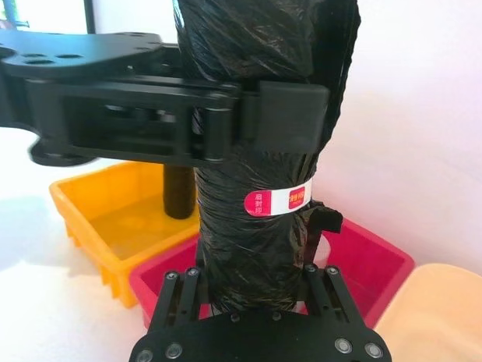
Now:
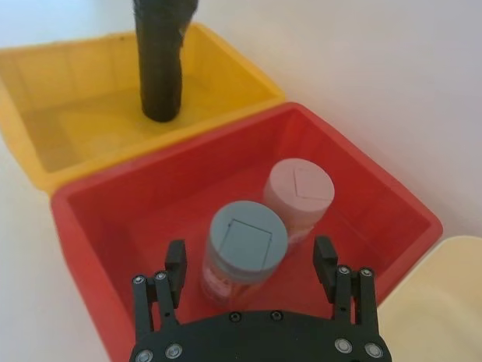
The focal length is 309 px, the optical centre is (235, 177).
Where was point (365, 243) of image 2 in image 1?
[362, 289]
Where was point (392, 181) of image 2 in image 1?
[368, 234]
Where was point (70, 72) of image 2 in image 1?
[109, 190]
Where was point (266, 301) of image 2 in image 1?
hidden
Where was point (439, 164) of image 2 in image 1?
[399, 217]
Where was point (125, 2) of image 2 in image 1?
hidden
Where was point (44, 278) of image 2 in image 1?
[114, 354]
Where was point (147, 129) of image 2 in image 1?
[171, 226]
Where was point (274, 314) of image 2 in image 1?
on the gripper
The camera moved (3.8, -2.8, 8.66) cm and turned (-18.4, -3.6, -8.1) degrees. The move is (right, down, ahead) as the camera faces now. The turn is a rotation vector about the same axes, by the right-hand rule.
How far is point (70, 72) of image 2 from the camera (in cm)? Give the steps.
Match in image 1: (109, 190)
Lens distortion: small
Corrected for the turn = (109, 190) rotated by (18.4, 3.6, 8.1) degrees = (132, 72)
Shift in x = 132 − 70 = 62 px
Pixels from centre = 132 − 235 = -103 px
Depth = (focal length × move right − pixels from centre × move ahead) / shift = (309 × 3.8 − (-103) × 8.66) / 62 = (1174.2 − (-891.98)) / 62 = 2066.18 / 62 = 33.3 cm
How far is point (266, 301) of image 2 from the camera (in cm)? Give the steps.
Match in image 1: hidden, so can't triangulate
Depth by eye ≈ 24.7 cm
